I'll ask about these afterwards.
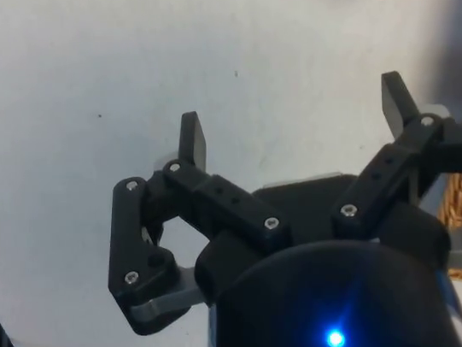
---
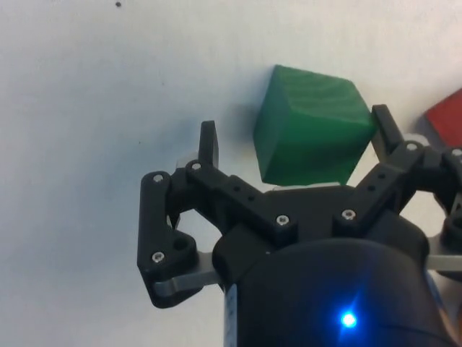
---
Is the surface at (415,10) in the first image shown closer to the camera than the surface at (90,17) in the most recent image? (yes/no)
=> no
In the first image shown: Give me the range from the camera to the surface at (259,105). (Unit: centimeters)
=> 40.7cm
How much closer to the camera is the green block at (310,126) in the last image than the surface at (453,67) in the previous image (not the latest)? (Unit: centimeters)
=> 18.5cm
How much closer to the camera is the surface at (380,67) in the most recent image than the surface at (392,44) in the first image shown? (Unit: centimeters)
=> 11.9cm
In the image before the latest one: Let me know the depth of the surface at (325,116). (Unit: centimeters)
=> 41.4cm
